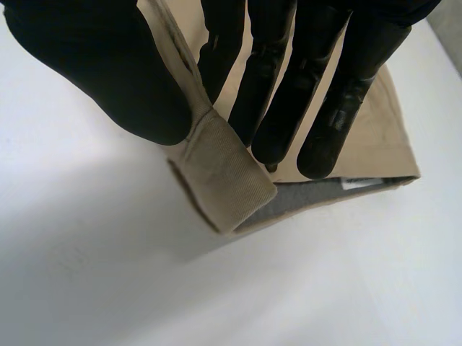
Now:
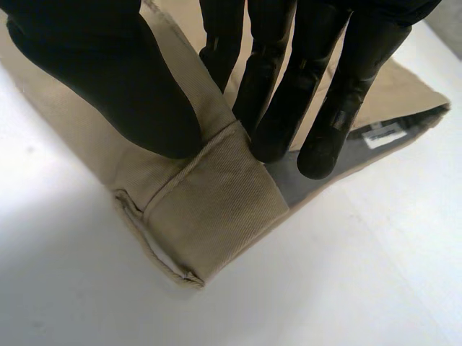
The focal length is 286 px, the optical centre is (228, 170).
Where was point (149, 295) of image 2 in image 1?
[182, 232]
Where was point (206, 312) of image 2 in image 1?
[213, 248]
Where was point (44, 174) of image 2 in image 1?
[127, 151]
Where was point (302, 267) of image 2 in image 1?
[279, 234]
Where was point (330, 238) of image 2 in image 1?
[303, 219]
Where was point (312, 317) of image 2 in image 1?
[279, 265]
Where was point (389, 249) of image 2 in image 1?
[346, 234]
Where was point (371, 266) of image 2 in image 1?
[329, 242]
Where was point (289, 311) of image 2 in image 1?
[265, 258]
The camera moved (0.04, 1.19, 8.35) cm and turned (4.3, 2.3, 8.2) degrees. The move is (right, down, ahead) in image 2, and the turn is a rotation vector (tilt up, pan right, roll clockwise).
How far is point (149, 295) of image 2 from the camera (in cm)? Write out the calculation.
Same point in image 1: (182, 232)
Lens distortion: small
Without the rotation = (182, 232) rotated by (-4.3, -2.3, -8.2) degrees = (180, 262)
Disparity in y = 262 - 295 = -33 px
Pixels from centre = 262 - 170 = 92 px
Depth = (focal length * move down - pixels from centre * move ahead) / disparity = (286 * 1.19 - 92 * 8.35) / (-33) = (340.34 - 768.2) / (-33) = -427.86 / (-33) = 13.0 cm
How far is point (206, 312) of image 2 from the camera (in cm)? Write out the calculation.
Same point in image 1: (213, 248)
Lens distortion: small
Without the rotation = (213, 248) rotated by (-4.3, -2.3, -8.2) degrees = (214, 274)
Disparity in y = 274 - 312 = -38 px
Pixels from centre = 274 - 170 = 104 px
Depth = (focal length * move down - pixels from centre * move ahead) / disparity = (286 * 1.19 - 104 * 8.35) / (-38) = (340.34 - 868.4) / (-38) = -528.06 / (-38) = 13.9 cm
